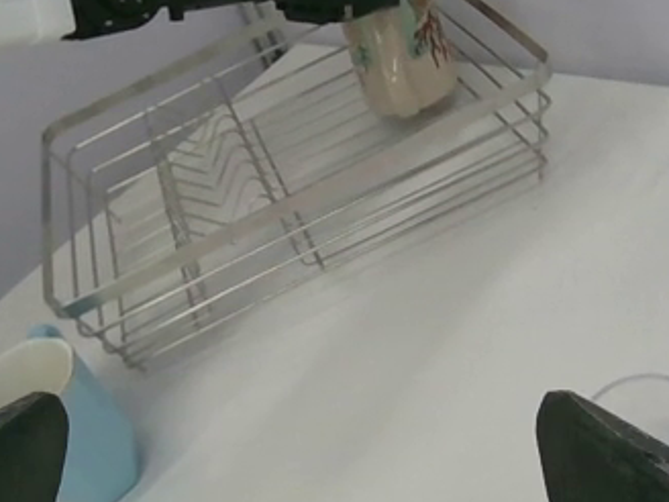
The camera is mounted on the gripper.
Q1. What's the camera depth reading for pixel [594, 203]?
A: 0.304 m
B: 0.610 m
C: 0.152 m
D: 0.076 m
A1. B

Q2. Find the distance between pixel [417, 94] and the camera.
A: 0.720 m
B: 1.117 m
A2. A

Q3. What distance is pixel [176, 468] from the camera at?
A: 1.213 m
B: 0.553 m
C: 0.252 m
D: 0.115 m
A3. B

